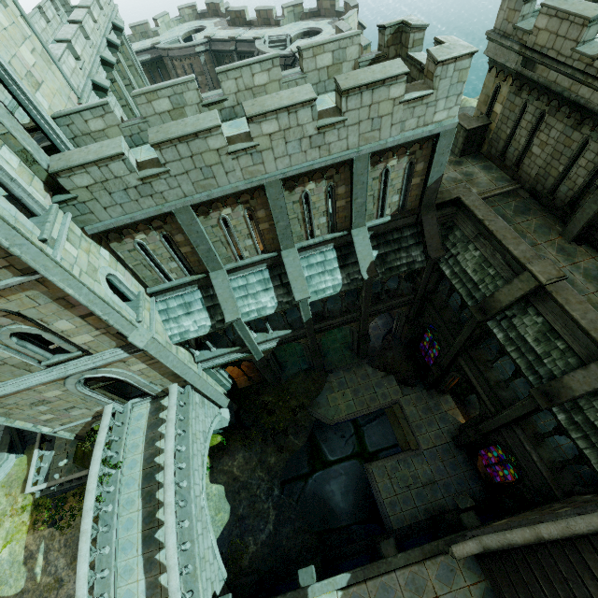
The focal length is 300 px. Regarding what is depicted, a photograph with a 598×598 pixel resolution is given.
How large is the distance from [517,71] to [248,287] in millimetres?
14501

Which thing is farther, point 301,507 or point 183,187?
point 301,507

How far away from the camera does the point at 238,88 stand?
1073 centimetres

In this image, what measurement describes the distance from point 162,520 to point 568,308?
16694mm

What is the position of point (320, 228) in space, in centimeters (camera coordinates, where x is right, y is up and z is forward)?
(94, 301, 1277)

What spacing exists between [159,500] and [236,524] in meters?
6.84

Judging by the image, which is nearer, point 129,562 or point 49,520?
point 129,562

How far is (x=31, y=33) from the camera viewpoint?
1036cm

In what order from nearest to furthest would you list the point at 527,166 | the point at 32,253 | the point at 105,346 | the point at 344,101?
the point at 32,253, the point at 344,101, the point at 105,346, the point at 527,166

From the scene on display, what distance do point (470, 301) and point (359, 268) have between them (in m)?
4.92

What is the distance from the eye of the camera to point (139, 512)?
12.1 metres

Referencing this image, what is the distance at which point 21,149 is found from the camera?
7.87 metres

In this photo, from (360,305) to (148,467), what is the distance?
493 inches

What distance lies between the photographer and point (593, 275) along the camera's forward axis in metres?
11.1

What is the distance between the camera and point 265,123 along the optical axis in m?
8.66

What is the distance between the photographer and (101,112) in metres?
10.2

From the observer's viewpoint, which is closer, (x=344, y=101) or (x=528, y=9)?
(x=344, y=101)

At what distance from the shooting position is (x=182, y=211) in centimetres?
1013

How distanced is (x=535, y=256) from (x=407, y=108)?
281 inches

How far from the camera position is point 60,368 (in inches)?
444

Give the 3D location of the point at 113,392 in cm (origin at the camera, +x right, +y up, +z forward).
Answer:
(-865, -438, 1395)

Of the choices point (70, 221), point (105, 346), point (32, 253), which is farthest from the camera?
point (105, 346)

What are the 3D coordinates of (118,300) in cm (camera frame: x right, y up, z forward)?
(-640, -5, 1059)
